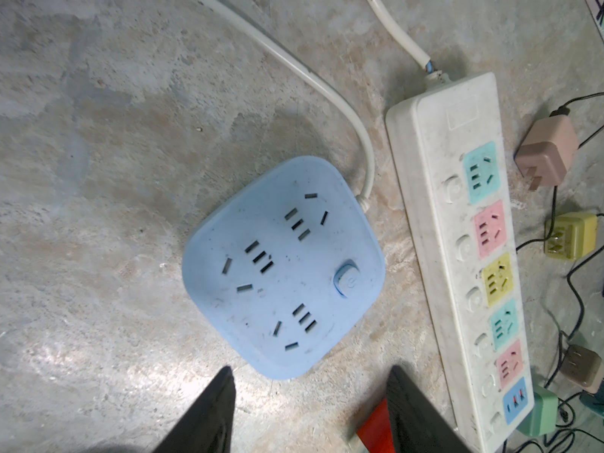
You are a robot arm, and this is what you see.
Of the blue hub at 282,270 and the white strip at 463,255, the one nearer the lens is the blue hub.
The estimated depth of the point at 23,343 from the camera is 12.0 centimetres.
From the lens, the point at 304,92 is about 15.6 centimetres away.
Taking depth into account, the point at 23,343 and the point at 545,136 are 38.4 centimetres apart.
